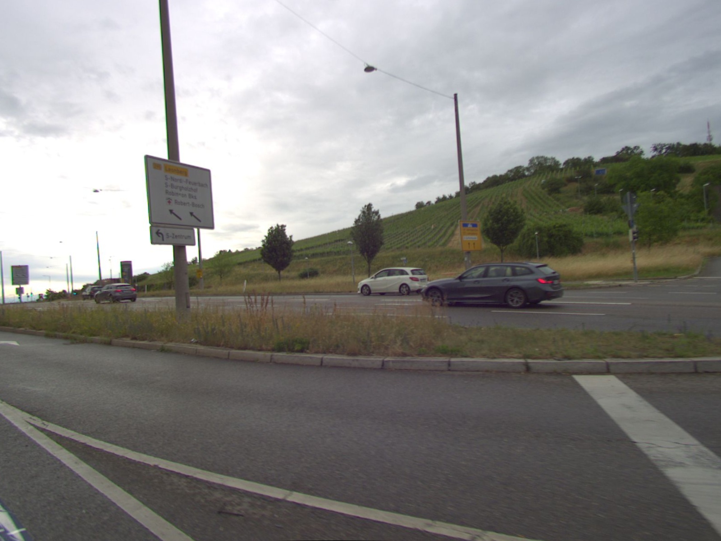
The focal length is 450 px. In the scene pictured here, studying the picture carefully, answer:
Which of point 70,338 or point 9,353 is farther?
point 70,338

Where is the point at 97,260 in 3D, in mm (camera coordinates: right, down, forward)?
(-44901, -1656, 74258)

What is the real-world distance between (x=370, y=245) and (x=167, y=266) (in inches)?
1513

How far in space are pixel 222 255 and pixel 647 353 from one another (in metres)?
56.4

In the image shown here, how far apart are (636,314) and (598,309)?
1235 mm

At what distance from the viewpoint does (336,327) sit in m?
8.54

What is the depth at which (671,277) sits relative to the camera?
25233mm

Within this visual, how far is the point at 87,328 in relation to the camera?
12.0 m

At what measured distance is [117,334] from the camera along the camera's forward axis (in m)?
11.2

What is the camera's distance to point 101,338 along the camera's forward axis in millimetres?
11563

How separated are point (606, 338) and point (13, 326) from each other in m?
18.1

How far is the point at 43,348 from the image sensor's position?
11.1 meters

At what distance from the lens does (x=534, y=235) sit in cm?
5783

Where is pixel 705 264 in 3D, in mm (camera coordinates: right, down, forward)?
(24687, -425, 33757)

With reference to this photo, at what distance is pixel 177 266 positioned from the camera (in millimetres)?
68279

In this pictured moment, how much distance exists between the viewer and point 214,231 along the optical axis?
13133 millimetres

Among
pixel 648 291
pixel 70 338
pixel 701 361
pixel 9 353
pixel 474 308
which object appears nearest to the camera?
pixel 701 361

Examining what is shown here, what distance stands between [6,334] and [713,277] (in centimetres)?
3298

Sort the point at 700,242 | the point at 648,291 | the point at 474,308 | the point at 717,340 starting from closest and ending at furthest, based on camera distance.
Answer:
the point at 717,340
the point at 474,308
the point at 648,291
the point at 700,242

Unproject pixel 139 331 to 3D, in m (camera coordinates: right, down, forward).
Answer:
(-5.39, 1.43, 10.66)

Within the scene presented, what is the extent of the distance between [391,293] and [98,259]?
67781mm

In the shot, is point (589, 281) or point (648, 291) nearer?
point (589, 281)

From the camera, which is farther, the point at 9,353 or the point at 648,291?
the point at 648,291
